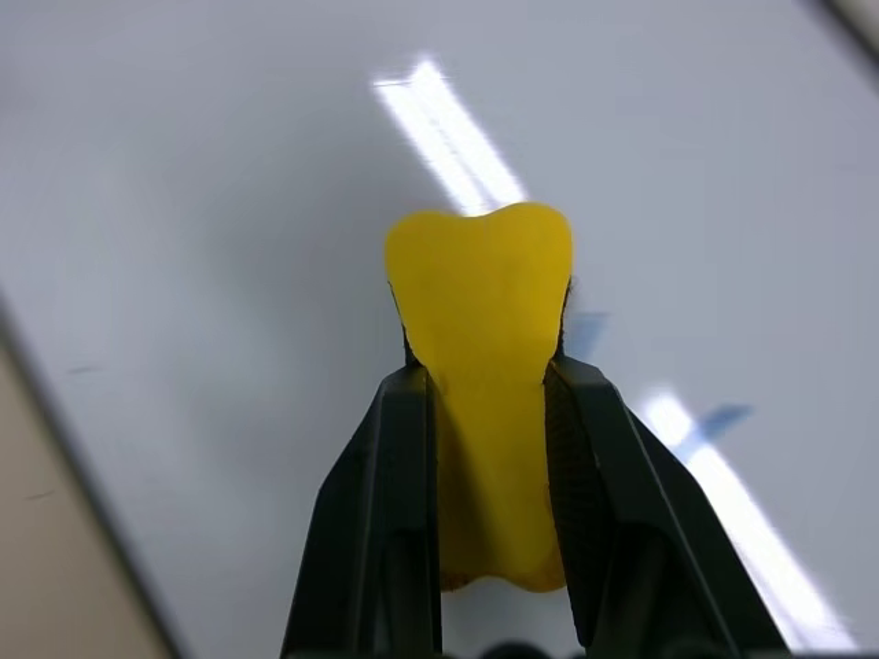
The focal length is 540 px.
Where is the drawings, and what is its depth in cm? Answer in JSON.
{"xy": [588, 335], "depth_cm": 12.5}
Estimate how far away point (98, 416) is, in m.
0.137
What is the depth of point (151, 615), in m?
0.134
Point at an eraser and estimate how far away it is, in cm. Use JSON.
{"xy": [481, 276], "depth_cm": 9.6}
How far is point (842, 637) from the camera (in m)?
0.121
